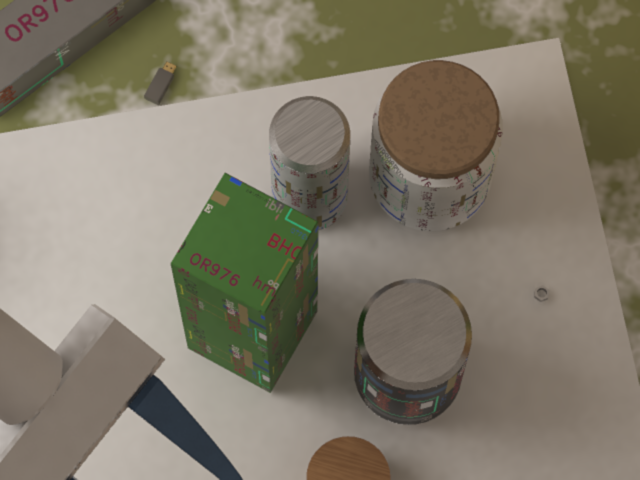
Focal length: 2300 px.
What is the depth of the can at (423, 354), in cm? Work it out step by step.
Actual span ≈ 7.2 cm
Endpoints: (356, 337), (465, 365)
Apparent span = √((465 - 356)² + (365 - 337)²) = 113 px
Distance from the camera = focal length × actual span / apparent span = 2300 × 7.2 / 113 = 146.5 cm
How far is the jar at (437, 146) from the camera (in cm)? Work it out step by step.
Actual span ≈ 8.4 cm
Endpoints: (372, 135), (497, 156)
Apparent span = √((497 - 372)² + (156 - 135)²) = 127 px
Distance from the camera = focal length × actual span / apparent span = 2300 × 8.4 / 127 = 152.1 cm
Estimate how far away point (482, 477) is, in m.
1.55
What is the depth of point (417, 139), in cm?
149.7
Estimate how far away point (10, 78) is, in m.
1.60
